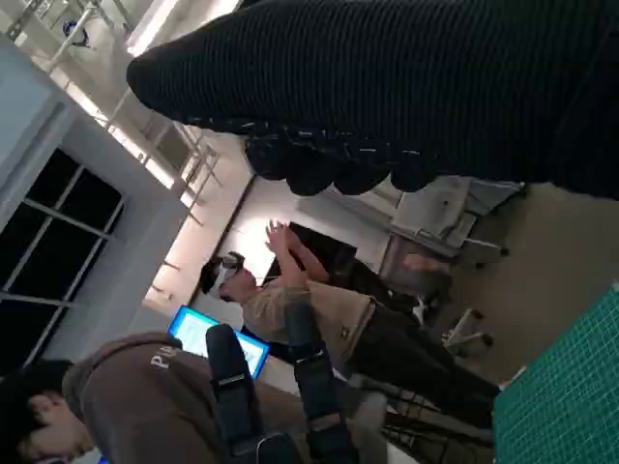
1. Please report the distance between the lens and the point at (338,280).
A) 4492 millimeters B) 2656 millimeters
B)
